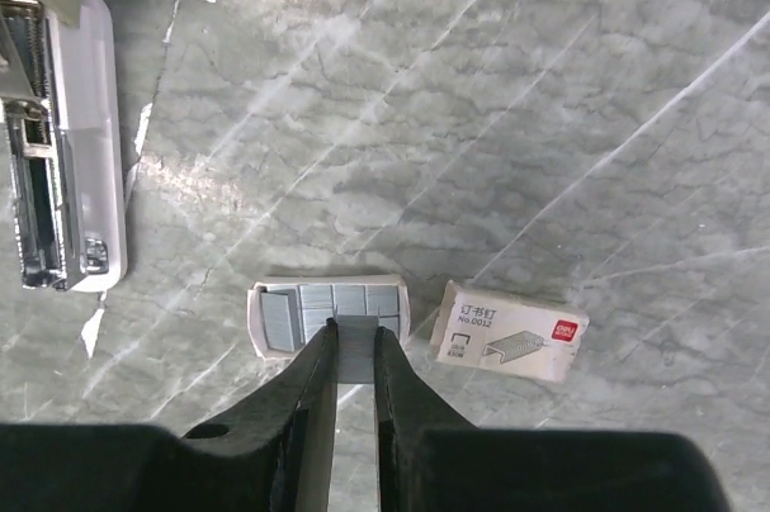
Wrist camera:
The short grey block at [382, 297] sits 0.044m from the gripper's fingertips.
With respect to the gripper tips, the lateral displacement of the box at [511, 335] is 0.059m right.
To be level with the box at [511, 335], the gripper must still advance 0.025m.
